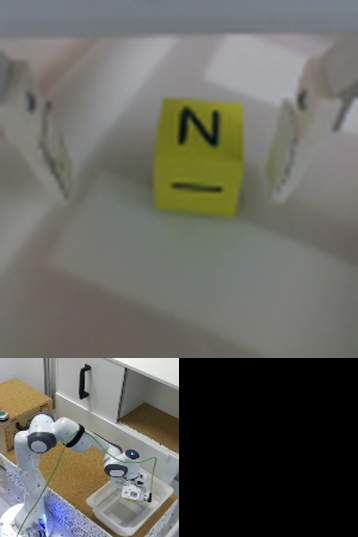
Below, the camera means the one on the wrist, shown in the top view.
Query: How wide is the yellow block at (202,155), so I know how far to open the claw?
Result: 3.1 centimeters
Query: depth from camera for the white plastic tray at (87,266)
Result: 16.9 centimeters
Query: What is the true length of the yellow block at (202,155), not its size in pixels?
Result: 4.4 centimeters
